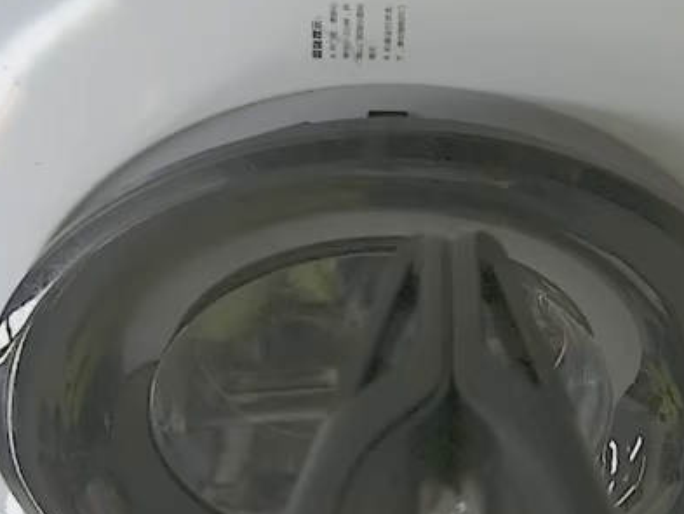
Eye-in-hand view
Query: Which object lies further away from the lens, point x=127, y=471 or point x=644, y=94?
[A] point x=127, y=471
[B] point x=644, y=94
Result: [A]
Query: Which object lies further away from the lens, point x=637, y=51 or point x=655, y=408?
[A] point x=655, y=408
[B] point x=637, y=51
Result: [A]
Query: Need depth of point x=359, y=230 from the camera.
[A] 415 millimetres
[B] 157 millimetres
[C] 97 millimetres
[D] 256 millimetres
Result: [A]
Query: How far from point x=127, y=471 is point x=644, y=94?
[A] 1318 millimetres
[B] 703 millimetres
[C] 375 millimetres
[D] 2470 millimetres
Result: [C]
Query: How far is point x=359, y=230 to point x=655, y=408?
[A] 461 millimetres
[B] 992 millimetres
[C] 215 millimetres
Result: [C]
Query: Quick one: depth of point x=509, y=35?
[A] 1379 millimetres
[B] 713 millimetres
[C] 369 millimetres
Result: [C]
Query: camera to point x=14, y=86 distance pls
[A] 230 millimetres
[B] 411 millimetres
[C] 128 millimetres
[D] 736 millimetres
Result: [B]
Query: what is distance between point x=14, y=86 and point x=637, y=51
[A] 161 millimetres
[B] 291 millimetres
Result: [B]
